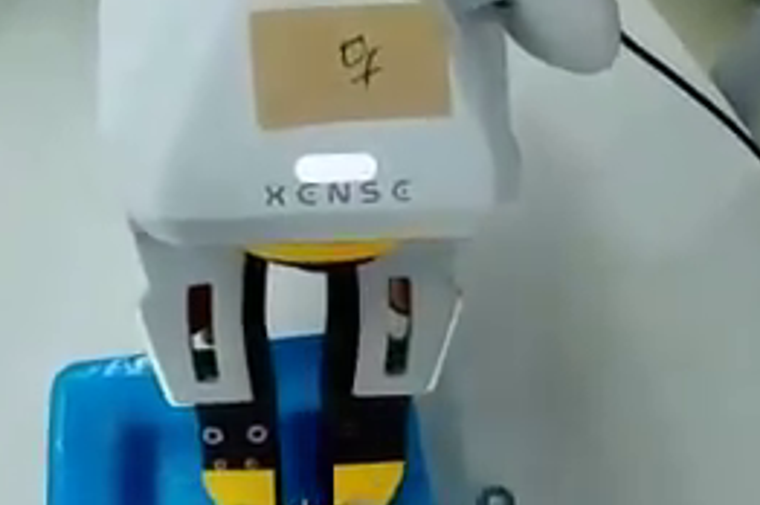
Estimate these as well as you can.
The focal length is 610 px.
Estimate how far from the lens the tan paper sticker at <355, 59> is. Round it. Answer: 7 cm, roughly.
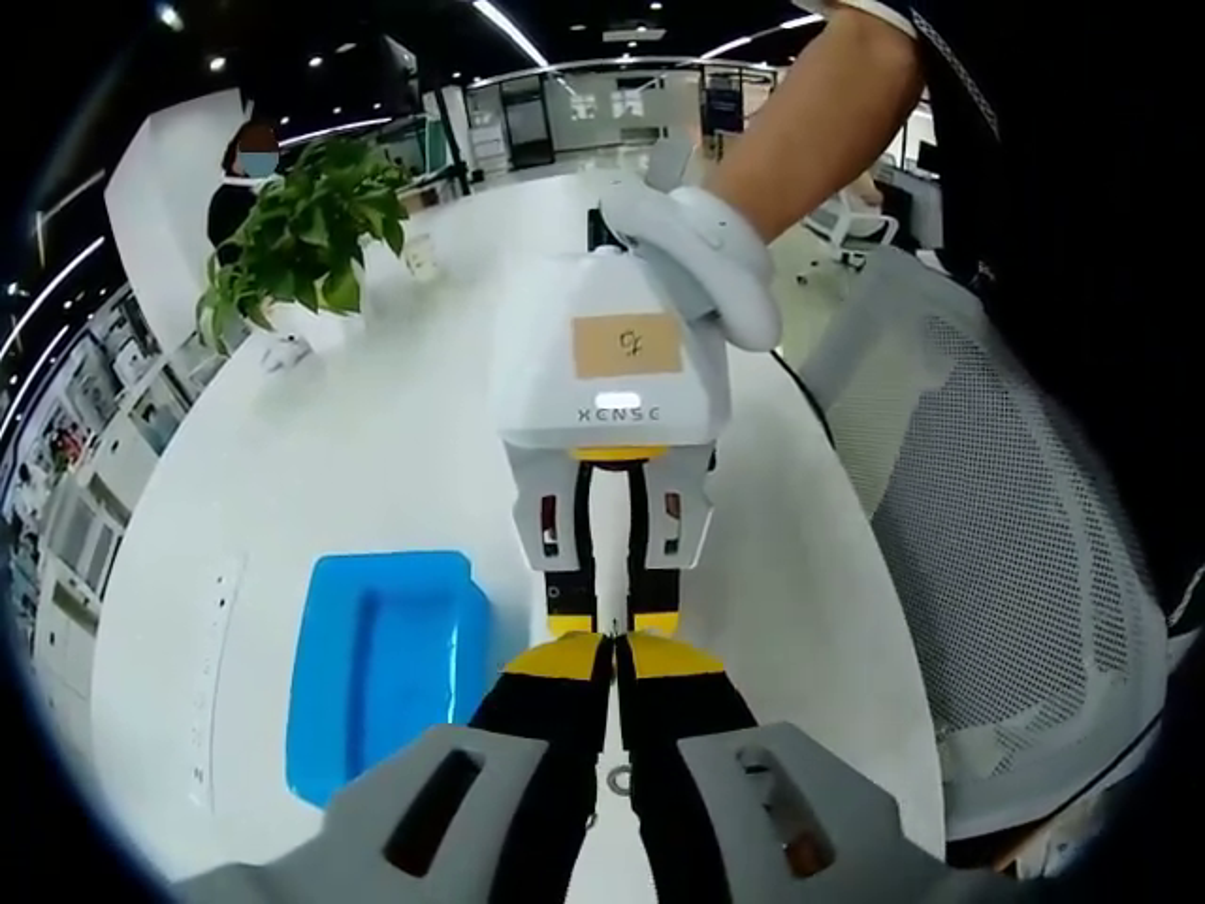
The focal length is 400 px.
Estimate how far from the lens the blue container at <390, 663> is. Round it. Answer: 21 cm, roughly.
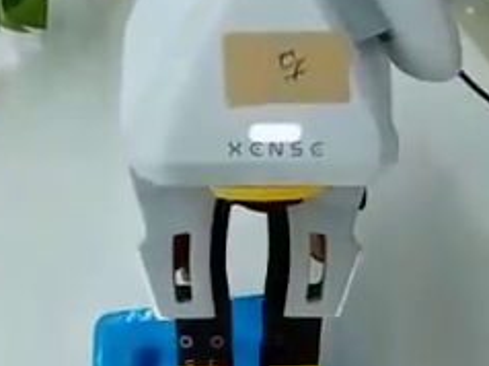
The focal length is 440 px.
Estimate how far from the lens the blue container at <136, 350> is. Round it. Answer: 26 cm, roughly.
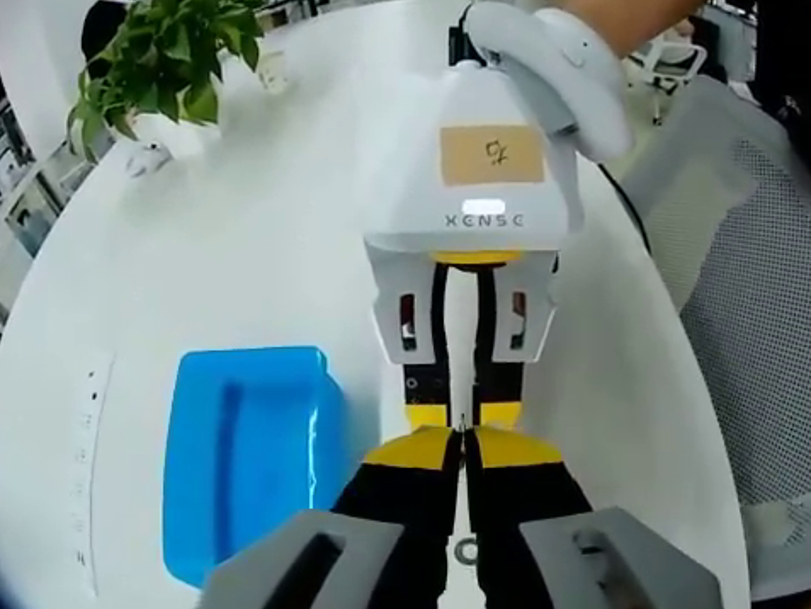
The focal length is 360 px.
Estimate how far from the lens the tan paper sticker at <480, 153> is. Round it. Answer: 8 cm, roughly.
